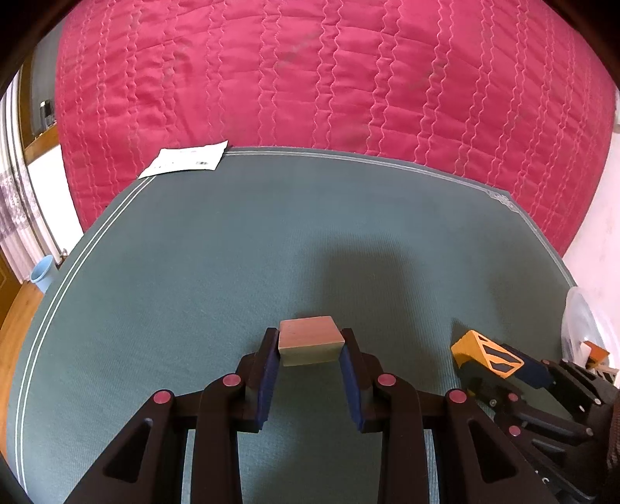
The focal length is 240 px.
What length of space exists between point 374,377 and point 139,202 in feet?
1.115

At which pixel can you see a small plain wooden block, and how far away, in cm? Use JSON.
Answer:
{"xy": [311, 343], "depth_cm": 10.5}

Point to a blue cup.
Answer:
(43, 271)

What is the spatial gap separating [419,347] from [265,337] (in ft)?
0.367

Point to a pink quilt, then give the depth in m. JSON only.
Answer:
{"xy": [310, 78], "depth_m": 0.308}

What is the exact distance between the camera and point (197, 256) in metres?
0.197

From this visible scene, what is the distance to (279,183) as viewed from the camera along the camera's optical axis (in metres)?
0.293

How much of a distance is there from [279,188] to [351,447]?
0.277 metres

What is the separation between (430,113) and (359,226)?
317 millimetres

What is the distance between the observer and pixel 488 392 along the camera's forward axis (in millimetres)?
105

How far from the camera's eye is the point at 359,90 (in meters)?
0.321

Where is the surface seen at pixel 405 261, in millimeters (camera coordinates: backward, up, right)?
(-214, 10, 89)

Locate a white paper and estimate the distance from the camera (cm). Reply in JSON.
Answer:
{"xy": [186, 161], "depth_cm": 32.7}

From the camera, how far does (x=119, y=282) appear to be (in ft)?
0.550

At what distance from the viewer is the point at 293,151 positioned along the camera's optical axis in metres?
0.378

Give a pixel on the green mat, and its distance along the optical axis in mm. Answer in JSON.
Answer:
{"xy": [194, 271], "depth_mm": 185}

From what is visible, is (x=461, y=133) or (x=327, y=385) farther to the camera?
(x=461, y=133)

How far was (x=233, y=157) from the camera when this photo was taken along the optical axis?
35.0cm

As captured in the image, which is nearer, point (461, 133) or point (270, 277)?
point (270, 277)

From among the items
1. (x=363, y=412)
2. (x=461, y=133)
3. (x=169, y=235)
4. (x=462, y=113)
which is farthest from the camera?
(x=461, y=133)

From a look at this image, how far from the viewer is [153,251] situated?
0.197m

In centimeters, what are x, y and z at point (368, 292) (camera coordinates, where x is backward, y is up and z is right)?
(-18.6, -1.6, 4.5)
